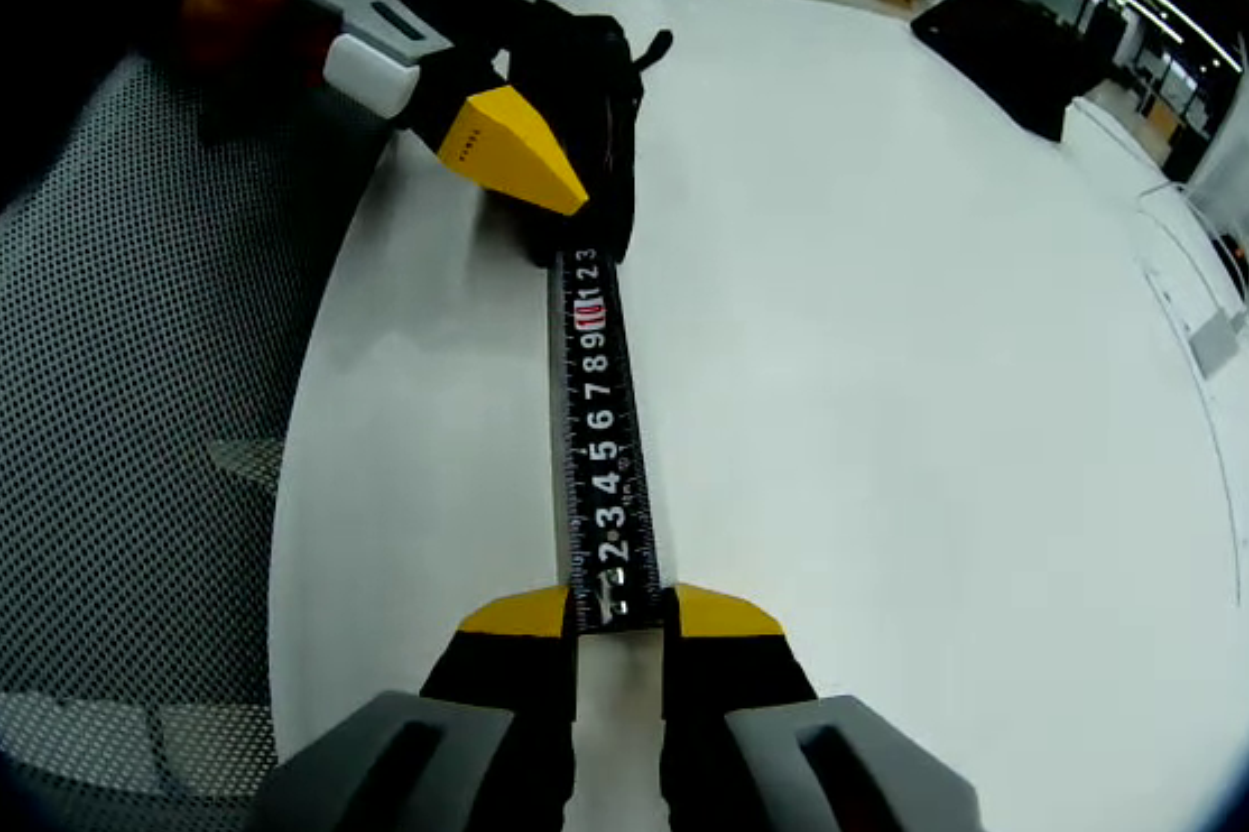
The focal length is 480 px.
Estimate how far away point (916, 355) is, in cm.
15.7
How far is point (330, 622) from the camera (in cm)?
11.3
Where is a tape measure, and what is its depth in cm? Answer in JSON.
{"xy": [613, 572], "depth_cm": 10.6}
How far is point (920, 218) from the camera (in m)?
0.19
